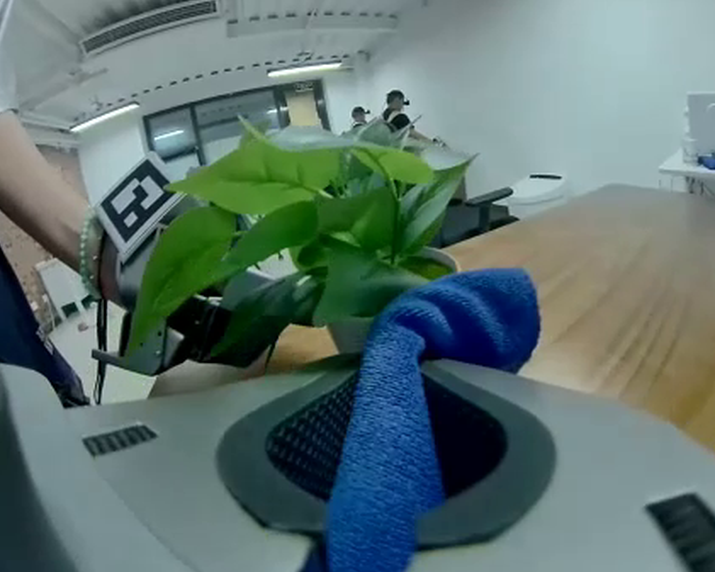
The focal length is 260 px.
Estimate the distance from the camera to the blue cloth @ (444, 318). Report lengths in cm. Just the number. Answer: 10.0
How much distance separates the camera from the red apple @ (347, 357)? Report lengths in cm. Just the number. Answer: No red apple visible.
